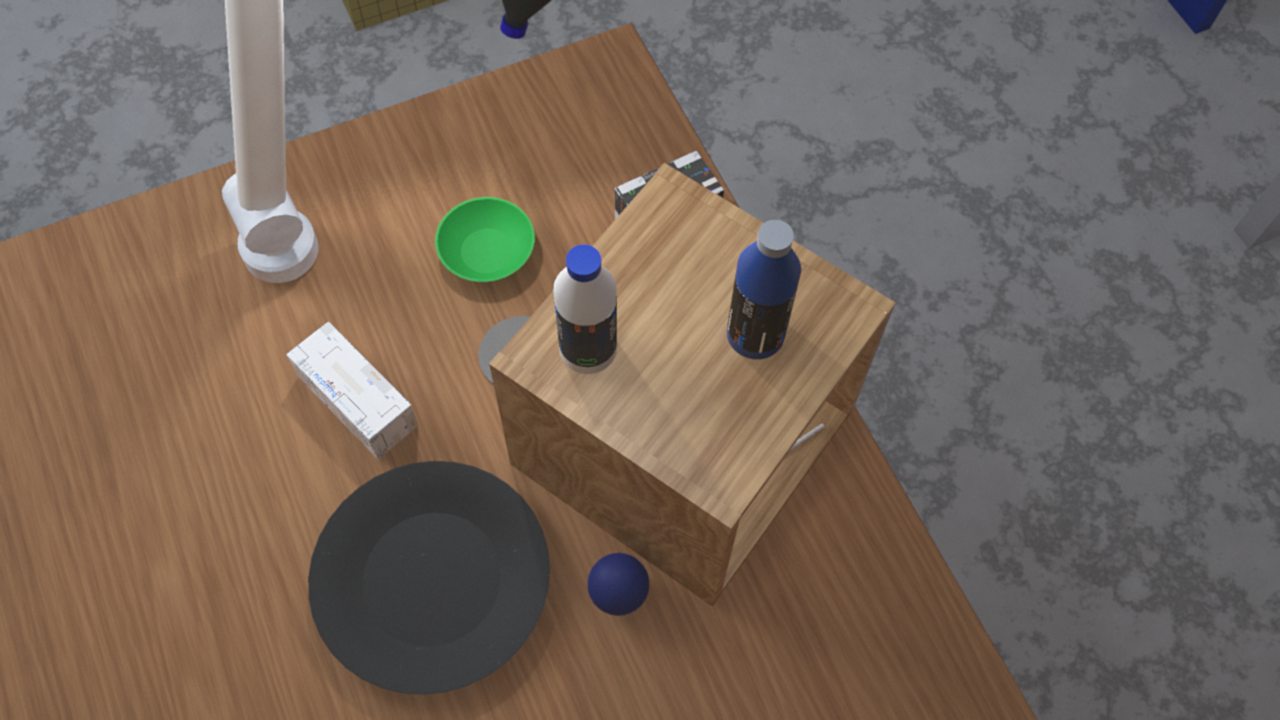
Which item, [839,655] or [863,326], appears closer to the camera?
[863,326]

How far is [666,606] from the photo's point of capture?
138.8 centimetres

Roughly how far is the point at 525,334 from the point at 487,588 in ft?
1.040

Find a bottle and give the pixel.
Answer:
(764, 292)

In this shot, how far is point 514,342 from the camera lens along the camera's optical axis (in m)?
1.237

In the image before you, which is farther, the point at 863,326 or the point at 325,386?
the point at 325,386

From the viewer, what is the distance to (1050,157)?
8.684 feet

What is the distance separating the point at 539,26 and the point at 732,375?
5.758ft

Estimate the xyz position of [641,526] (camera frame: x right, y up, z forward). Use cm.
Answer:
(0.2, -17.3, 132.4)

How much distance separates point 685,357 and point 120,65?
1985 mm

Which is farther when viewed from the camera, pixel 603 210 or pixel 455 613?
pixel 603 210

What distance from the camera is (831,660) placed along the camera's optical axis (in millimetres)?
1365

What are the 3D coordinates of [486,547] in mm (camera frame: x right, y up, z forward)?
(-170, -207, 1411)

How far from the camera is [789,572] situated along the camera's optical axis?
1407mm

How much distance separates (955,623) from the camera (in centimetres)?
138.4

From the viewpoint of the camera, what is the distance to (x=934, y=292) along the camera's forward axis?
2500mm

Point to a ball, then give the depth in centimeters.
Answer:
[618,584], 133.1 centimeters

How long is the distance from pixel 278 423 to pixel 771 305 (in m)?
0.648

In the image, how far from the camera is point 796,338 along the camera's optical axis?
1243 mm
